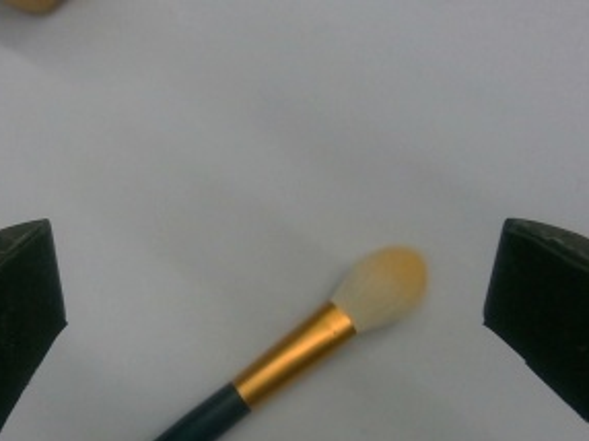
Question: Grasp planning: width of the gold ferrule @ 326,330?
Answer: Around 0.5 inches across.

Question: Looking at this picture, how long is the gold ferrule @ 326,330?
Answer: It measures roughly 1.8 inches.

Question: How much distance lies between the gold ferrule @ 326,330 and the brush @ 379,289, point to point?
Answer: Best guess: 0.9 inches.

